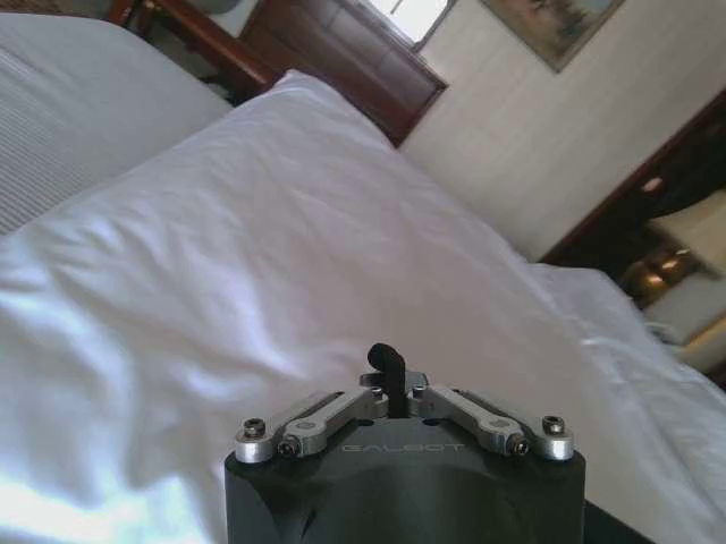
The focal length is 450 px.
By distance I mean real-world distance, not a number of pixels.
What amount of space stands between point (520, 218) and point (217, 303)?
11.197ft

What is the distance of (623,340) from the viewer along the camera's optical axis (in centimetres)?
120.4

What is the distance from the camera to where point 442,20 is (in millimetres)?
2864

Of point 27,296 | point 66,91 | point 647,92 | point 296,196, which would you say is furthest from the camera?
point 647,92

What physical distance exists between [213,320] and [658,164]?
11.892 feet

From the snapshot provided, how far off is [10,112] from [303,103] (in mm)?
583

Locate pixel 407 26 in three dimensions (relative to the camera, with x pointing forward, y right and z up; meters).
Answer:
(2.864, 0.266, 1.622)

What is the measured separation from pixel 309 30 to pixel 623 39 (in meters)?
2.027

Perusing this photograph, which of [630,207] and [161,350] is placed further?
[630,207]

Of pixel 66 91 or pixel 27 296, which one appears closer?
pixel 27 296

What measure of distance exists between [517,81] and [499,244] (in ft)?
6.960

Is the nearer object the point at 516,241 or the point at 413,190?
the point at 413,190

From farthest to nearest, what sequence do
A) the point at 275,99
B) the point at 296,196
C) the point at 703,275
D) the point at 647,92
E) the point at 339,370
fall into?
1. the point at 647,92
2. the point at 703,275
3. the point at 275,99
4. the point at 296,196
5. the point at 339,370

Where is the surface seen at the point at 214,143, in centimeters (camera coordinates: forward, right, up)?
(61.6, -20.9, 18.7)

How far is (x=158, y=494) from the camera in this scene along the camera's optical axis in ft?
0.745

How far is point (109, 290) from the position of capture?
29.8 cm

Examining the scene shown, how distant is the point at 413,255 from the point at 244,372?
44.8 cm

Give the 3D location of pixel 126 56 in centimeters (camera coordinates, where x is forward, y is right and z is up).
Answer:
(104.1, -56.3, 52.3)

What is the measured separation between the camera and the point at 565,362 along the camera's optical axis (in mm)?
849

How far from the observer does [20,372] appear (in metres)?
0.227

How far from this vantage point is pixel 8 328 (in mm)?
241

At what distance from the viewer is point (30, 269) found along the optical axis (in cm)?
27.9

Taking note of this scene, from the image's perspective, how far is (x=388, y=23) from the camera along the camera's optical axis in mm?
2856
